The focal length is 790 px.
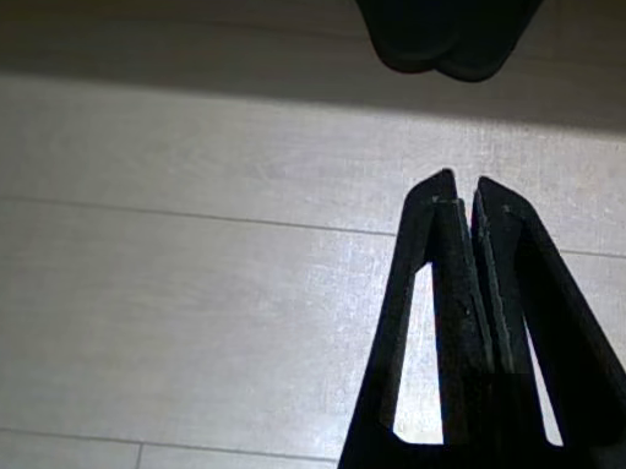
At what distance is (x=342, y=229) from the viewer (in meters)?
0.70

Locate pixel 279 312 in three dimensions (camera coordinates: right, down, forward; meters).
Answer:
(-0.027, 0.067, 0.678)

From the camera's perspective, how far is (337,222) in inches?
27.60

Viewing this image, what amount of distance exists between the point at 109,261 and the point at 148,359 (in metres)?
0.09

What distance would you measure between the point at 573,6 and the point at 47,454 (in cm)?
62.6

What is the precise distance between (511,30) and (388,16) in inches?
4.65

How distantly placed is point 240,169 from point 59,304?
0.627 feet

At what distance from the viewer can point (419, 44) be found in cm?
72.9

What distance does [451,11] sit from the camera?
0.74 metres

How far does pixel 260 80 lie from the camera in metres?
0.75

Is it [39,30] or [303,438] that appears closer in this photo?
[303,438]

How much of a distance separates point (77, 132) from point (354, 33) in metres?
0.27

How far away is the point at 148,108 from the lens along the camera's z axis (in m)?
0.74

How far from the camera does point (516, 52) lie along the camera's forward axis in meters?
0.75

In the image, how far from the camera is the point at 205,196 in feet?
2.35

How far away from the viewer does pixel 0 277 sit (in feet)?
2.30

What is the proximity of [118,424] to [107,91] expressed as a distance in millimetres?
303

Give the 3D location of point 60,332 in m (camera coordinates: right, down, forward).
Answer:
(-0.208, 0.082, 0.683)

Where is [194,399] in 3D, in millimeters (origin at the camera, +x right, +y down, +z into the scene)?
(-96, 135, 659)
